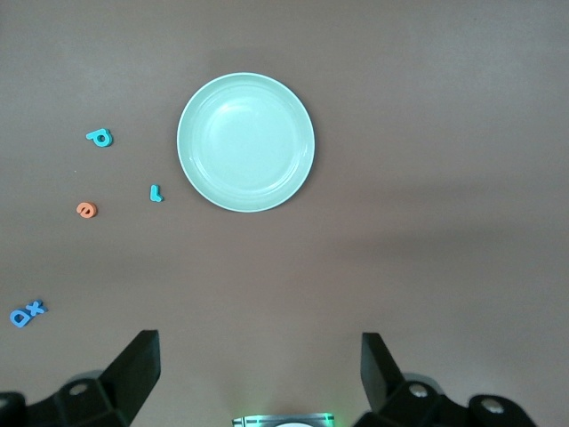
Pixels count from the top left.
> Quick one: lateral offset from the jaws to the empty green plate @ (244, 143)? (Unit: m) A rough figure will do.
Left by 0.05 m.
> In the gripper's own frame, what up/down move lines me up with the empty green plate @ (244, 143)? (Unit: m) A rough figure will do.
Up by 0.12 m.
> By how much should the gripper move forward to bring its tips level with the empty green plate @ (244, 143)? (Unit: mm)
Roughly 372 mm.
